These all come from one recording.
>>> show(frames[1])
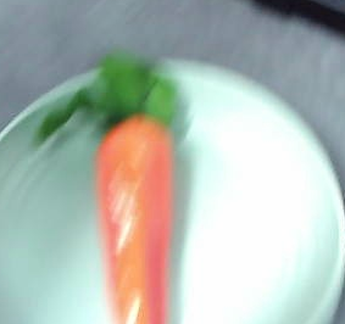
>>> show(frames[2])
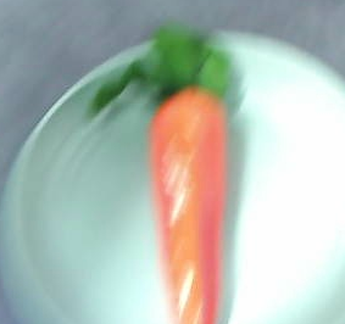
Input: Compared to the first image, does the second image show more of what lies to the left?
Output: yes
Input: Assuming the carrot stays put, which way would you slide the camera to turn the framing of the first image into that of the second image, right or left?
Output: left
